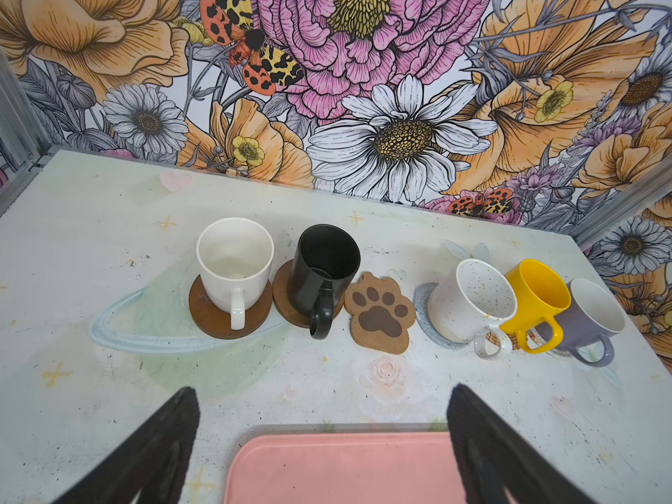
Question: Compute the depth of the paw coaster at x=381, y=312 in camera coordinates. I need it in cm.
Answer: 44.3

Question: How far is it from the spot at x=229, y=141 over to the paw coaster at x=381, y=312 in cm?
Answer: 38.7

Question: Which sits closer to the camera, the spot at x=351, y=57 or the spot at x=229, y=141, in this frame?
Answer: spot at x=351, y=57

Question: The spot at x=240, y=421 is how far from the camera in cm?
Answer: 31.7

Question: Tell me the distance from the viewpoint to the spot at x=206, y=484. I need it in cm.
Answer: 28.0

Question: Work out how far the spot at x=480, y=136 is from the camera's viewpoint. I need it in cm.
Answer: 53.3

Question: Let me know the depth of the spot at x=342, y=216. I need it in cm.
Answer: 55.0

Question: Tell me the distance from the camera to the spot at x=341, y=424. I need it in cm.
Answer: 34.4

